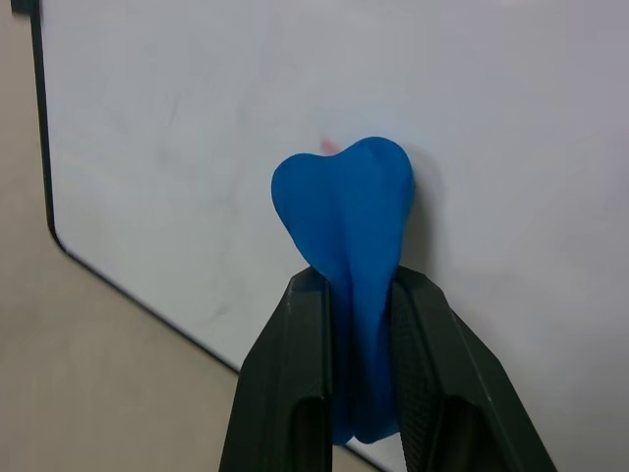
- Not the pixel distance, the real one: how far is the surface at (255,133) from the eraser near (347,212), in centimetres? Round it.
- 5 centimeters
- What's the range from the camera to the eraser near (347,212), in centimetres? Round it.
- 9 centimeters
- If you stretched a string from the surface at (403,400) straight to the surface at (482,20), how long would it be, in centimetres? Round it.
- 8 centimeters
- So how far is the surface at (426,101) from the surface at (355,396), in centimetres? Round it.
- 7 centimeters
